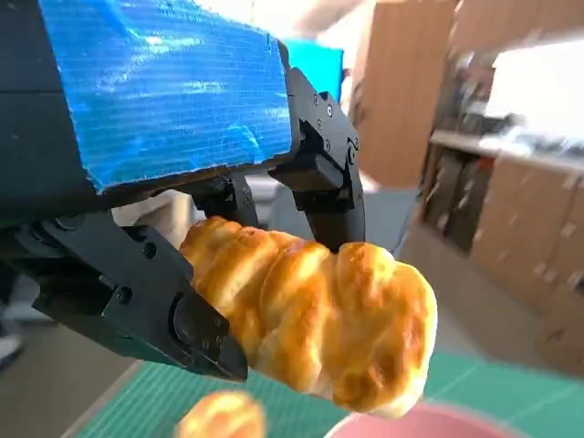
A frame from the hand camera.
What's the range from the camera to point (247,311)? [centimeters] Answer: 12.2
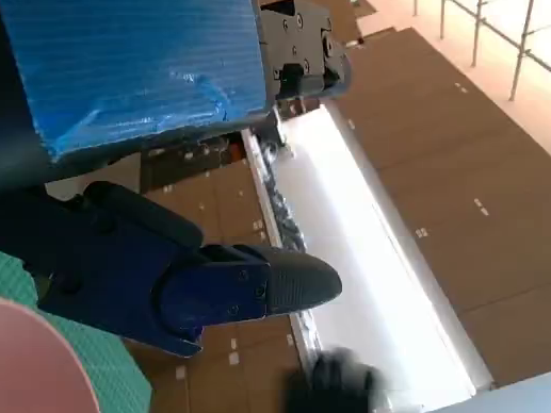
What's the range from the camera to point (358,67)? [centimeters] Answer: 336.9
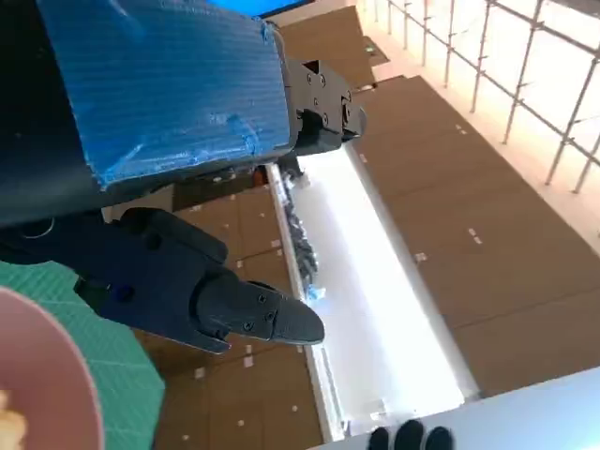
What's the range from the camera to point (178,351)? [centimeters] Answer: 178.8
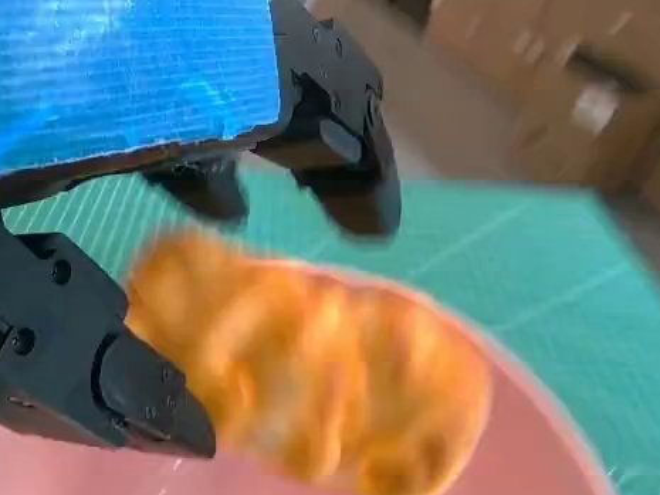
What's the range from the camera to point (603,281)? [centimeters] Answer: 42.1
